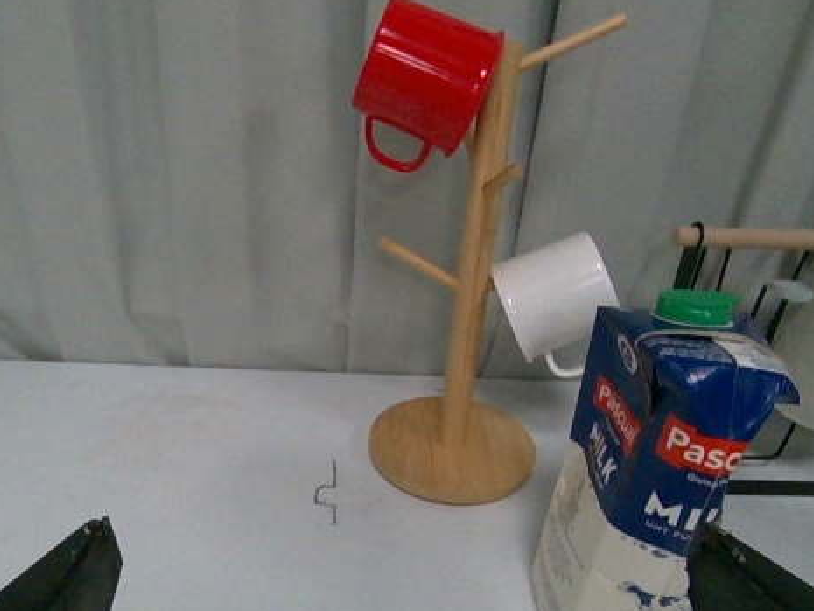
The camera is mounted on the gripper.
I'm curious how wide the cup at pixel (428, 67) is. (Unit: millimetres) 65mm
How far is the cup at pixel (428, 67) from me, looking through this camera, in millimetres? 370mm
